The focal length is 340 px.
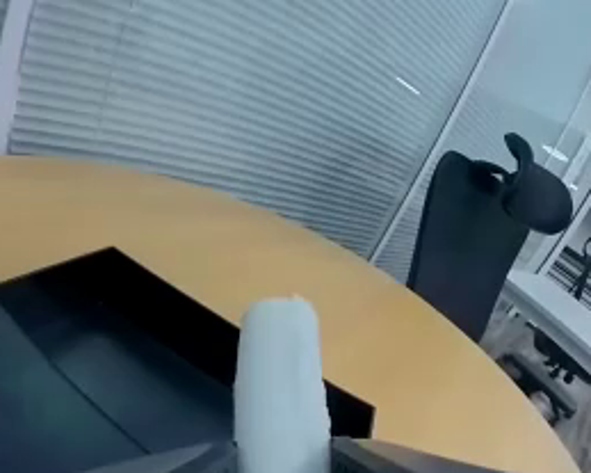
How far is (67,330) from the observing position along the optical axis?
220mm

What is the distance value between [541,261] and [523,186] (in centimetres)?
334.9

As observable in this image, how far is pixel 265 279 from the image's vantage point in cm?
42.6

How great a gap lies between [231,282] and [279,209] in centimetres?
49.6

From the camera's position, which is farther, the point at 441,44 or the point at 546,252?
the point at 546,252

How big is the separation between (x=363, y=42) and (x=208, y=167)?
0.451 meters

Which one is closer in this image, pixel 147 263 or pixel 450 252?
pixel 147 263

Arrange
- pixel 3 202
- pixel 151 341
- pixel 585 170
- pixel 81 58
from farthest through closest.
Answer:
pixel 585 170, pixel 81 58, pixel 3 202, pixel 151 341

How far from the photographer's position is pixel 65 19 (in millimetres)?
426

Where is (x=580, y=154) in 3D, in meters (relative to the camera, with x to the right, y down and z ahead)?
(1.983, -0.622, 2.031)

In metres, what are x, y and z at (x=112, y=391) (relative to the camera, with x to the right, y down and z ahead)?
(-0.122, 0.101, 0.197)

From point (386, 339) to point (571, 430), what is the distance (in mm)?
2532

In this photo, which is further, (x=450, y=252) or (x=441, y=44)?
(x=441, y=44)

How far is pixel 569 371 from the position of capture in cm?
187.9

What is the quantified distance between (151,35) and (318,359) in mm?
601

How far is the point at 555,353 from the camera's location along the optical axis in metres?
1.914

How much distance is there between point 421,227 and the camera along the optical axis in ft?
2.208

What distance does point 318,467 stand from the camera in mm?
92

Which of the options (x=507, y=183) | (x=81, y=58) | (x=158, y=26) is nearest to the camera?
(x=81, y=58)

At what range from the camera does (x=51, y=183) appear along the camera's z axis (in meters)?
0.418

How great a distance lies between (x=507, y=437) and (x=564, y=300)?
1494 millimetres

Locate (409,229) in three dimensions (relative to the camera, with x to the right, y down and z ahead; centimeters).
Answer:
(41.0, -2.9, 121.4)

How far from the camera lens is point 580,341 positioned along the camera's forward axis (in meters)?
0.949
